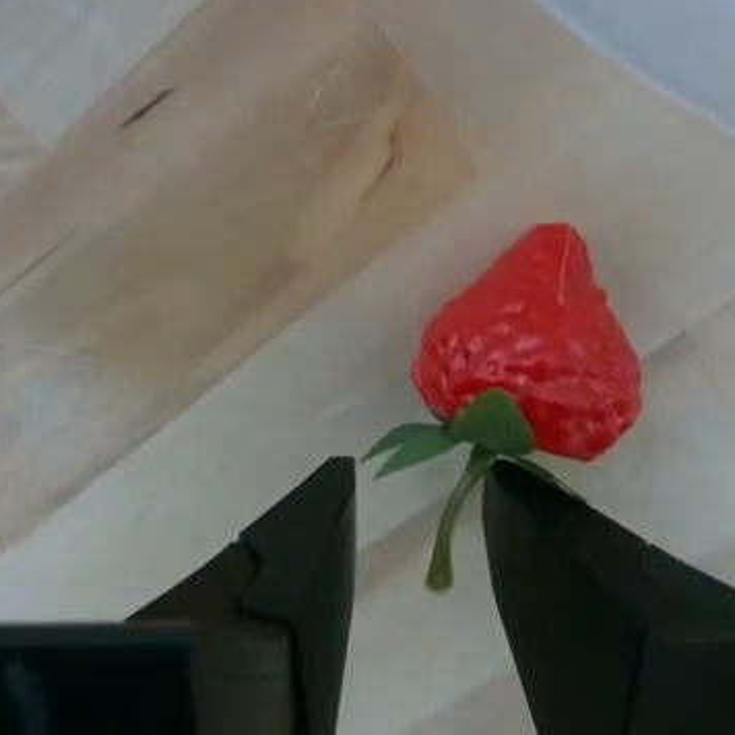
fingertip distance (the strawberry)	0.030 meters
